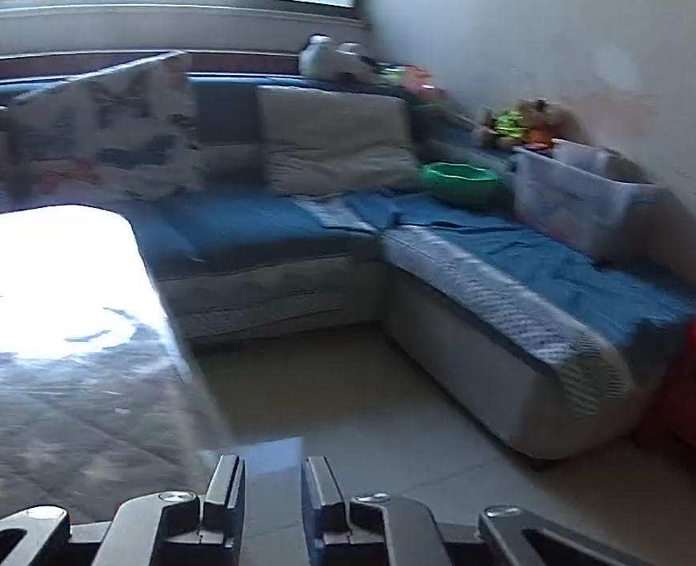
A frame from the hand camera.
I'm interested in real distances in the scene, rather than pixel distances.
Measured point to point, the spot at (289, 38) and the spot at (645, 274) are 1.9 m apart.
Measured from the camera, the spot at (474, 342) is 1.4 m away.
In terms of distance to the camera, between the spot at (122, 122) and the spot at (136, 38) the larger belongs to the spot at (136, 38).
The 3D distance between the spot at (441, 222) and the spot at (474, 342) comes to 0.4 m.
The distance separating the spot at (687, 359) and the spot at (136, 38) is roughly 2.4 m.
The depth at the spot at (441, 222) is 1.7 m.
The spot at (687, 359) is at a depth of 1.3 m.
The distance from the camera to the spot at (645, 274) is 1.6 m.
